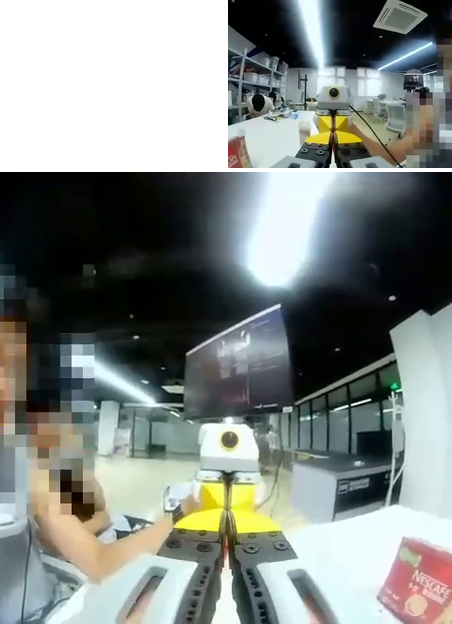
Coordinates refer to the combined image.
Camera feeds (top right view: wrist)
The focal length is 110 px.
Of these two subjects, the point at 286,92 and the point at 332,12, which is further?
the point at 286,92

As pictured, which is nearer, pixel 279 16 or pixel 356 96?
pixel 279 16

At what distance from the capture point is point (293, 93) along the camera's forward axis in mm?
4666

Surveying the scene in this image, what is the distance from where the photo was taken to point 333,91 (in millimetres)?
252

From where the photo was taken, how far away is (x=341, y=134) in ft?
0.306

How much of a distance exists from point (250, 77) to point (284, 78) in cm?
235.6

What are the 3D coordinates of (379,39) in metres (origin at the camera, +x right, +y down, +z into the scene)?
(1.126, -1.236, 2.657)

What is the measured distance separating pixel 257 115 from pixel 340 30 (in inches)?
98.77

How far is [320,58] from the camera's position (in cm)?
432.4

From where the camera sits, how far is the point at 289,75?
4.814 m

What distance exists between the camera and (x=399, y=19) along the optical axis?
4.916ft

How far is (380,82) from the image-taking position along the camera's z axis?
5405 millimetres

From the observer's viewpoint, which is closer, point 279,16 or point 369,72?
point 279,16

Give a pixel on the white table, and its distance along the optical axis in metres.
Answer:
[274, 142], 0.528 metres

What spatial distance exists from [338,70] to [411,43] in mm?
3669

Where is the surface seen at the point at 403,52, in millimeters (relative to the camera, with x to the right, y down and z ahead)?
(2325, -1113, 3300)

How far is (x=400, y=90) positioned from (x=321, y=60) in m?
4.524

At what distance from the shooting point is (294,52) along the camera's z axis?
12.024 ft
